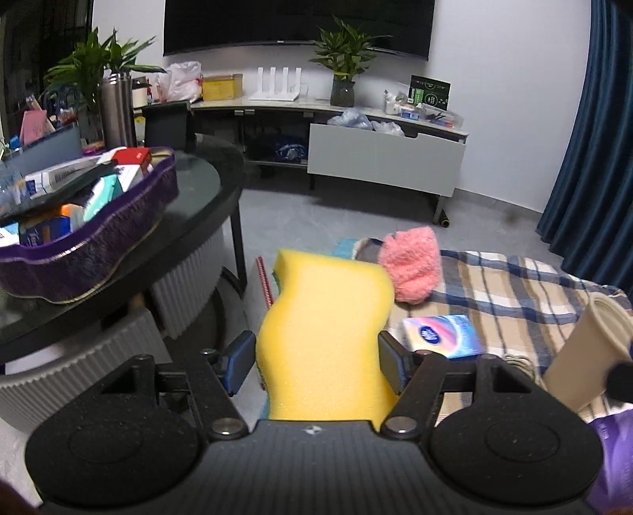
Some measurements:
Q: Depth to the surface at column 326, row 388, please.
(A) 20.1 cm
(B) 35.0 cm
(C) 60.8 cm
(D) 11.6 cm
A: D
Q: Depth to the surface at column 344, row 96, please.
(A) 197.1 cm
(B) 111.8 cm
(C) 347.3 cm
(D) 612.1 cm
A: B
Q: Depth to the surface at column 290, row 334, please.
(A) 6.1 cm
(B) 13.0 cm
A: B
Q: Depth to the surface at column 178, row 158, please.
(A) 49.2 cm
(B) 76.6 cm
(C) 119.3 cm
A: A
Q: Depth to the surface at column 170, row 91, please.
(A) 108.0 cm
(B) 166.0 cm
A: A
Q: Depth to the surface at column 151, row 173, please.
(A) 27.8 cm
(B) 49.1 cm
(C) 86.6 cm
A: A
